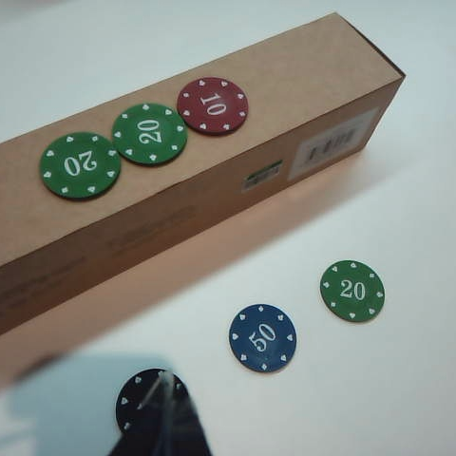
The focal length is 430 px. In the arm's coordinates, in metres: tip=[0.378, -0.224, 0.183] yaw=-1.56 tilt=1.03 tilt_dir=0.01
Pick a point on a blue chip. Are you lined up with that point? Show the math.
Blue chip: at (263, 332)
Spot straight below the gripper: (189, 447)
Gap right in the image ≈ 0.041 m
Gap up in the image ≈ 0.060 m
Image right, in the arm's axes = (cos(yaw), sin(yaw)) = (cos(-1.56), sin(-1.56)) = (0.011, -1.000)
Image up, in the arm's axes = (-sin(yaw), cos(yaw)) = (1.000, 0.011)
Move = gap right × image right + gap up × image up = 0.041 × (0.011, -1.000) + 0.060 × (1.000, 0.011) = (0.060, -0.040) m
New position = tip + move = (0.378, -0.224) + (0.060, -0.040) = (0.438, -0.264) m
Length of the move = √(0.060² + (-0.040)²) = 0.072 m
Lined up (within 0.02 m)? 0.072 ≥ 0.02, so no
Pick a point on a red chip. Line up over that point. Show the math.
Red chip: at (213, 104)
Spot straight below the gripper: (189, 447)
Gap right in the image ≈ 0.009 m
Gap up in the image ≈ 0.161 m
Image right, in the arm's axes = (cos(yaw), sin(yaw)) = (cos(-1.56), sin(-1.56)) = (0.011, -1.000)
Image up, in the arm's axes = (-sin(yaw), cos(yaw)) = (1.000, 0.011)
Move = gap right × image right + gap up × image up = 0.009 × (0.011, -1.000) + 0.161 × (1.000, 0.011) = (0.161, -0.007) m
New position = tip + move = (0.378, -0.224) + (0.161, -0.007) = (0.539, -0.231) m
Length of the move = √(0.161² + (-0.007)²) = 0.161 m
Lined up before moving (within 0.02 m)? 0.161 ≥ 0.02, so no
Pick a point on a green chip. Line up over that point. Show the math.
Green chip: at (351, 289)
Spot straight below the gripper: (189, 447)
Gap right in the image ≈ 0.096 m
Gap up in the image ≈ 0.088 m
Image right, in the arm's axes = (cos(yaw), sin(yaw)) = (cos(-1.56), sin(-1.56)) = (0.011, -1.000)
Image up, in the arm's axes = (-sin(yaw), cos(yaw)) = (1.000, 0.011)
Move = gap right × image right + gap up × image up = 0.096 × (0.011, -1.000) + 0.088 × (1.000, 0.011) = (0.089, -0.095) m
New position = tip + move = (0.378, -0.224) + (0.089, -0.095) = (0.467, -0.319) m
Length of the move = √(0.089² + (-0.095)²) = 0.130 m
Lined up before moving (within 0.02 m)? 0.130 ≥ 0.02, so no
